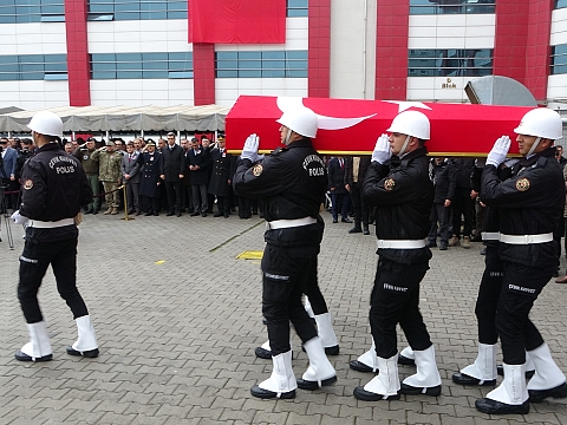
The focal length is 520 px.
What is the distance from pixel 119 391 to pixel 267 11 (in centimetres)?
2732

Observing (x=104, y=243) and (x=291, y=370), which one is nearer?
(x=291, y=370)

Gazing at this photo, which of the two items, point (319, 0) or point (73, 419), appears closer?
point (73, 419)

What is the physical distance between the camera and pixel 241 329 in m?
5.41

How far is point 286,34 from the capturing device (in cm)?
2892

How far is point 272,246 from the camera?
12.9ft

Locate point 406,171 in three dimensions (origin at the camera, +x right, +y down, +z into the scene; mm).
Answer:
(874, -288, 3668)

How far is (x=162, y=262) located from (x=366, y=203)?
18.6ft

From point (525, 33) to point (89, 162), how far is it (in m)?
23.9

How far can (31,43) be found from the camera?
30826 millimetres

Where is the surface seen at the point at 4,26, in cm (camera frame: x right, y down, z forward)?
(-1597, -1065, 3063)

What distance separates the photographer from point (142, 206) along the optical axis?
15.2 metres

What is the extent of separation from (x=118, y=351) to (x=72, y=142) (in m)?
12.8

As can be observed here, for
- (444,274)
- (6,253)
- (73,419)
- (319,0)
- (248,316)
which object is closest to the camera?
(73,419)

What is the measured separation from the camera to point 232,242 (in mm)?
10724

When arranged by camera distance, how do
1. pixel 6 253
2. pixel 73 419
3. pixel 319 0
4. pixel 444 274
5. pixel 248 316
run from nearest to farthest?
pixel 73 419 < pixel 248 316 < pixel 444 274 < pixel 6 253 < pixel 319 0

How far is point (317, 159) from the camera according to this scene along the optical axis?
13.1 feet

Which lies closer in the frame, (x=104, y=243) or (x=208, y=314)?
(x=208, y=314)

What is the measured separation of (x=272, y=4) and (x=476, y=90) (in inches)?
921

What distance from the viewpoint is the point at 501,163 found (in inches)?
149

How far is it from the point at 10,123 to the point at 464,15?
74.3ft

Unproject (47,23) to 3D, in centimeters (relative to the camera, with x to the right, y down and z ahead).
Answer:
(-1340, -1080, 3036)

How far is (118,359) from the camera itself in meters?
4.68
